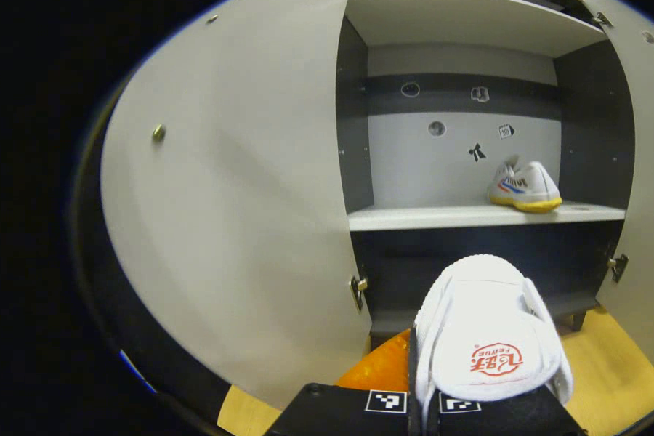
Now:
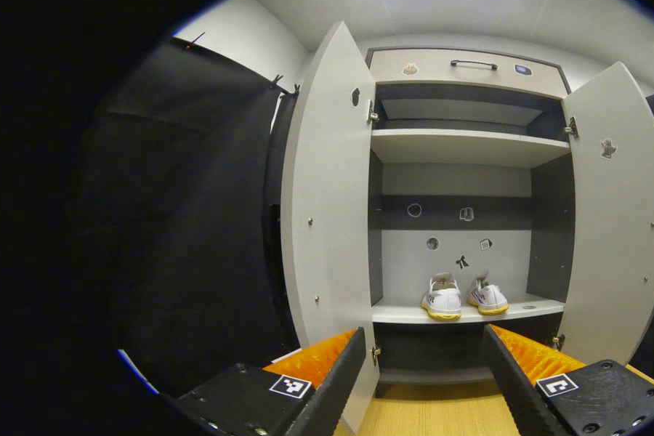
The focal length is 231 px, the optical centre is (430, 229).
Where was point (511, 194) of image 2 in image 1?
[533, 79]
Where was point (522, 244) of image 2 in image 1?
[551, 136]
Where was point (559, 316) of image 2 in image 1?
[619, 226]
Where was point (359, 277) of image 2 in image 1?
[318, 145]
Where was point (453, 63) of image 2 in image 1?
out of view
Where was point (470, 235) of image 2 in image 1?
[486, 118]
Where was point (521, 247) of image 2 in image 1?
[550, 140]
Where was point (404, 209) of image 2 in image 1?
[396, 89]
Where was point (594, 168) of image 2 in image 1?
[640, 53]
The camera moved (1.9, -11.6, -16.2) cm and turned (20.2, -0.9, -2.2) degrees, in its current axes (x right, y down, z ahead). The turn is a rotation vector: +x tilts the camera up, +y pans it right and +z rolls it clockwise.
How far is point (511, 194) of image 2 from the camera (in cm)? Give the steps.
In image 1: (533, 79)
Lens distortion: too large to triangulate
Depth by eye: about 68.6 cm
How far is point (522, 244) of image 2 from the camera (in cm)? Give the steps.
In image 1: (551, 136)
Lens distortion: too large to triangulate
Depth by eye: about 69.4 cm
